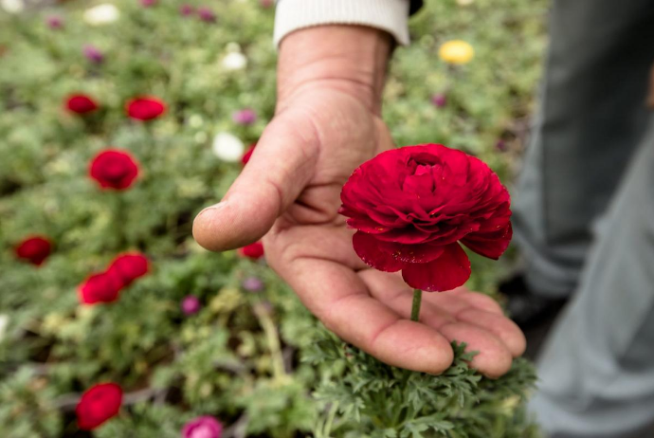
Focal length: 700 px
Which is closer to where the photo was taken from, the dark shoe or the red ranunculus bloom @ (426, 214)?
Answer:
The red ranunculus bloom is the nearer one.
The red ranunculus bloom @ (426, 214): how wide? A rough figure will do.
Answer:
Maybe 8 cm.
